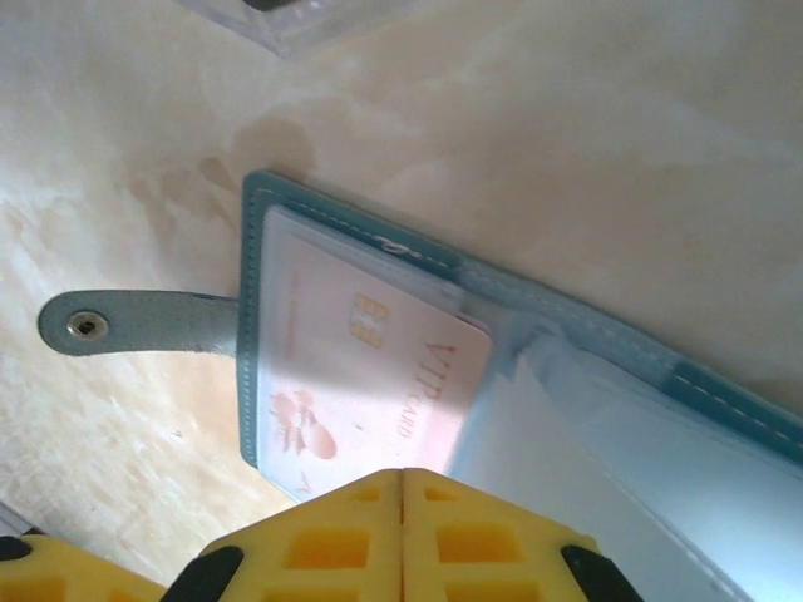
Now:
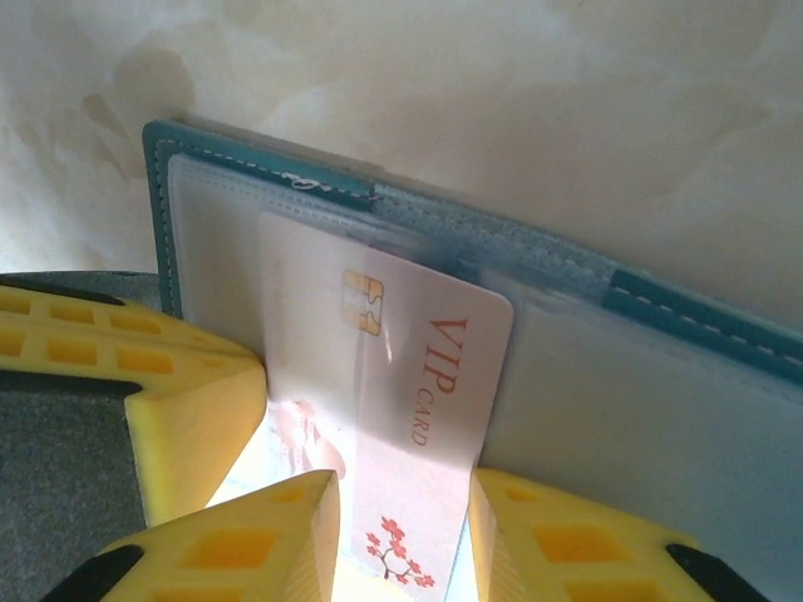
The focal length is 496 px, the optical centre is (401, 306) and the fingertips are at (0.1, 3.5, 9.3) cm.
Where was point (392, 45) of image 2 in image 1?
[518, 125]
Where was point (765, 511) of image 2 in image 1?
out of view
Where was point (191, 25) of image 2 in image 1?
[317, 101]
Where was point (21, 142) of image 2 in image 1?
[133, 198]
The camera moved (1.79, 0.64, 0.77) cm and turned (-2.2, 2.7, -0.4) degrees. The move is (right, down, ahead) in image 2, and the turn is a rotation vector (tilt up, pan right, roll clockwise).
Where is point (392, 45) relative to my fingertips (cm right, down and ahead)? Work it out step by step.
Match in image 1: (518, 125)
Lens distortion: small
Without the rotation = (518, 125) rotated by (2.2, -2.7, 0.4) degrees = (496, 106)
Shift in x = 496 − 392 = 104 px
Pixels from centre = 496 − 401 = 95 px
Depth = (focal length × move right − pixels from centre × move ahead) / shift = (496 × 1.79 − 95 × 0.77) / 104 = (887.84 − 73.15) / 104 = 814.69 / 104 = 7.8 cm
Right of the camera = (x − centre x) × depth / focal length = (392 − 401) × 7.8 / 496 = -0.1 cm
Down from the camera = (y − centre y) × depth / focal length = (45 − 306) × 7.8 / 496 = -4.1 cm
Offset = (right, down, depth) − fingertips = (-0.1, -4.1, 7.8) − (0.1, 3.5, 9.3) = (-0.2, -7.6, -1.5) cm
Between the fingers? no
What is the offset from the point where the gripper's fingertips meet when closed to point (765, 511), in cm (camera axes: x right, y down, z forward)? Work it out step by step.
Match in image 1: out of view, so can't triangulate
Depth ≈ 7.7 cm
Right of the camera = (x − centre x) × depth / focal length = (765 − 401) × 7.7 / 496 = 5.7 cm
Down from the camera = (y − centre y) × depth / focal length = (511 − 306) × 7.7 / 496 = 3.2 cm
Offset = (right, down, depth) − fingertips = (5.7, 3.2, 7.7) − (0.1, 3.5, 9.3) = (5.6, -0.3, -1.6) cm
Between the fingers? no
